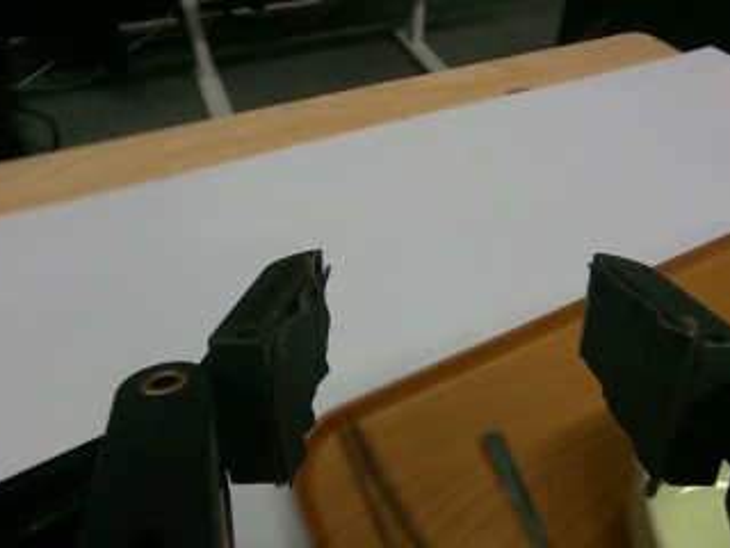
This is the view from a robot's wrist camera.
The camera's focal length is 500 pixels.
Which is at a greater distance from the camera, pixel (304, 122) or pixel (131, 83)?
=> pixel (131, 83)
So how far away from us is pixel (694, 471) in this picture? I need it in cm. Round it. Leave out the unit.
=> 7
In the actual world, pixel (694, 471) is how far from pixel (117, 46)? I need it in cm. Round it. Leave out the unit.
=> 178
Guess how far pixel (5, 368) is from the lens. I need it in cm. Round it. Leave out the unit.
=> 28
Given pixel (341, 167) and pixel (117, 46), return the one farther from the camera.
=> pixel (117, 46)
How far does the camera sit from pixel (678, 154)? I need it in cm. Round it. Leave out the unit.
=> 40
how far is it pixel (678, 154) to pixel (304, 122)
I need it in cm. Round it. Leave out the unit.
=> 33
